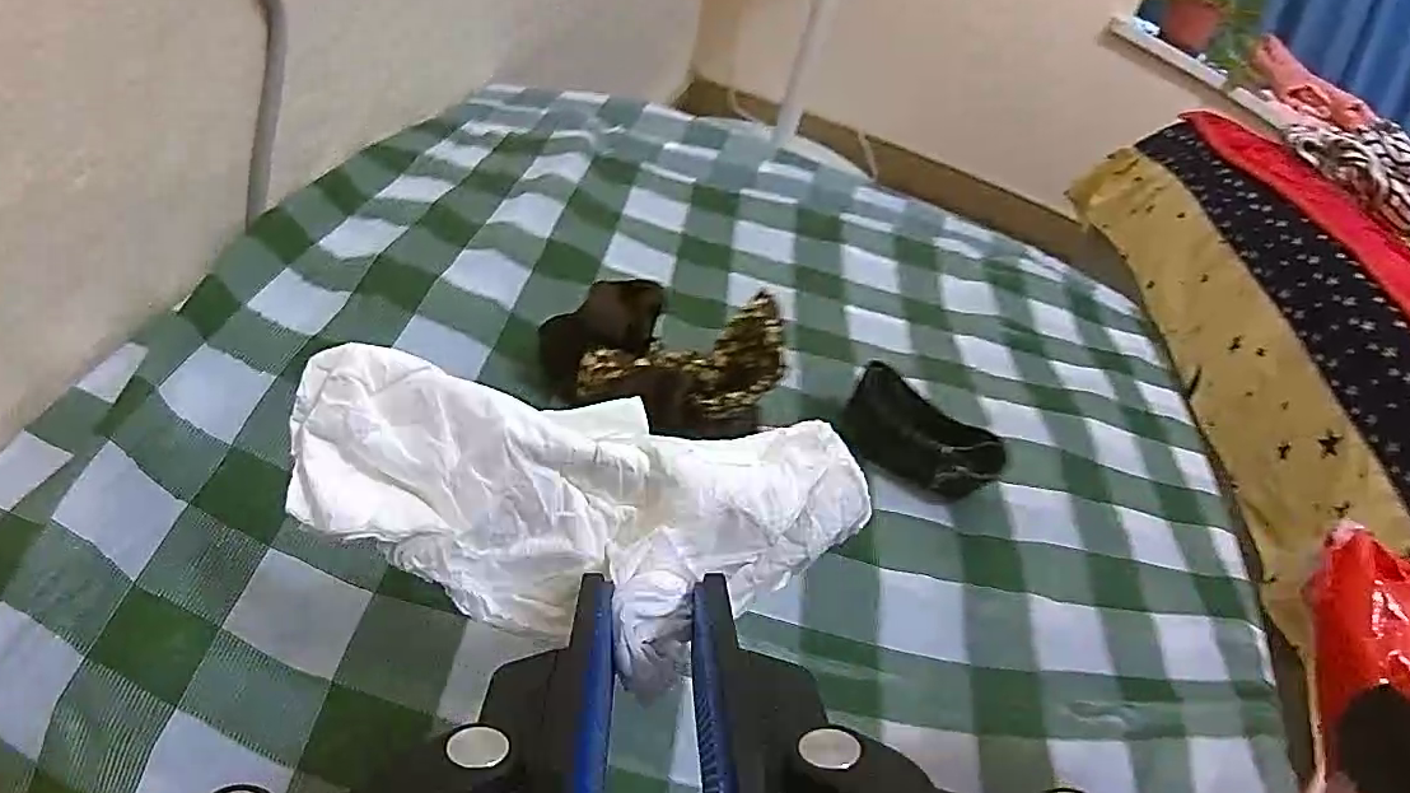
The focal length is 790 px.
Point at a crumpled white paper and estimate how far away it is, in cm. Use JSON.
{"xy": [527, 489], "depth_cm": 11.9}
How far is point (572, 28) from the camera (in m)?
0.66
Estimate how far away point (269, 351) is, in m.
0.24
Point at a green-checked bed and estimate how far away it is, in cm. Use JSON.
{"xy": [145, 591], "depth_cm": 16.9}
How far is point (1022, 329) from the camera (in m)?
0.40
